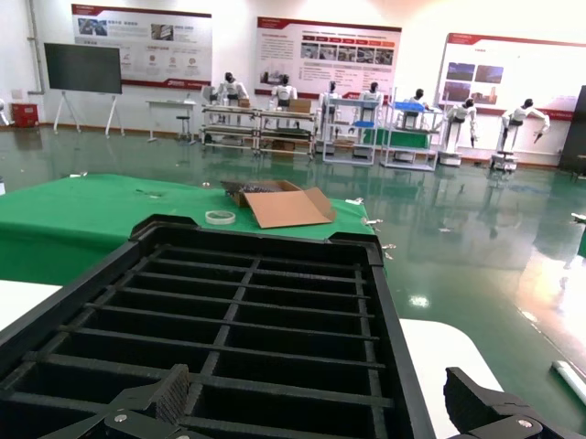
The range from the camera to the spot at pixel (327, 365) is 0.31 m.
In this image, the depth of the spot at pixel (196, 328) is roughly 0.36 m.
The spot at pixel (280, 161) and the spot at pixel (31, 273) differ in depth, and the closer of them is the spot at pixel (31, 273).
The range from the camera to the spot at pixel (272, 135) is 5.72 m.
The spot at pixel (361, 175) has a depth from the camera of 5.16 m.
